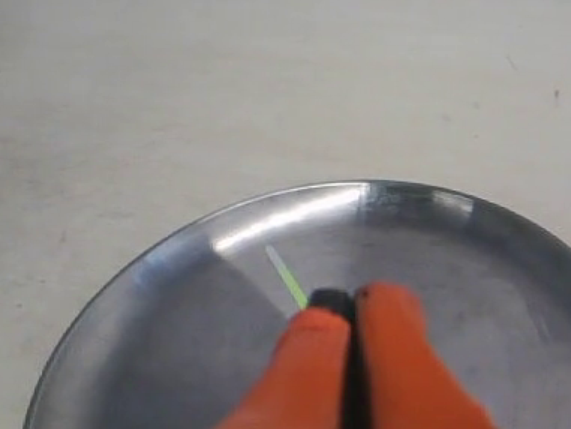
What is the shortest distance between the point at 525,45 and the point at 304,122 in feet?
0.616

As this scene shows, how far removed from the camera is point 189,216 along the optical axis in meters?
0.450

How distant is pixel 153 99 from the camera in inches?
22.53

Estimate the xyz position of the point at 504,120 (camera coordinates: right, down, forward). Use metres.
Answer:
(0.144, -0.061, 0.474)

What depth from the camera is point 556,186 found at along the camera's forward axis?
415 mm

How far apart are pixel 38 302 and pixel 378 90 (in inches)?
10.46

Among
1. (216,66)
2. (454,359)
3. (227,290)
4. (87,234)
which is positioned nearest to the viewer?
(454,359)

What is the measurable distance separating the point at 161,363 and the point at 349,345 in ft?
0.898

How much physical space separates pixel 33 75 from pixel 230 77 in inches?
6.88

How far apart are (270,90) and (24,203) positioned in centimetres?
18.6

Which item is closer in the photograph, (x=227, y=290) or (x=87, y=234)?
(x=227, y=290)

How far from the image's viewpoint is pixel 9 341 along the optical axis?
1.297 ft

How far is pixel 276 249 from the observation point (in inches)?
16.00

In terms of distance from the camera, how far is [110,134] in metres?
0.542

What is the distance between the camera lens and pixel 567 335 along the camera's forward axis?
0.328 metres

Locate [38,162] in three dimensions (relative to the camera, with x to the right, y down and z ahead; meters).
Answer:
(-0.168, -0.036, 0.526)

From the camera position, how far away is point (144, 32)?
2.213 feet

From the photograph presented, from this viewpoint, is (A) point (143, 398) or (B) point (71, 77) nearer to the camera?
(A) point (143, 398)

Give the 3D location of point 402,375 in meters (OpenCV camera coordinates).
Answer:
(0.014, 0.019, 0.089)

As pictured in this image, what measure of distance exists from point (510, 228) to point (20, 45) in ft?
1.654

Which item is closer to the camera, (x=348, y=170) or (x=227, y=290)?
(x=227, y=290)

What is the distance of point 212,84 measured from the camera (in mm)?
578

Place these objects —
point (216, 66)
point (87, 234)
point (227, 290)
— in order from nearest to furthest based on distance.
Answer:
point (227, 290), point (87, 234), point (216, 66)
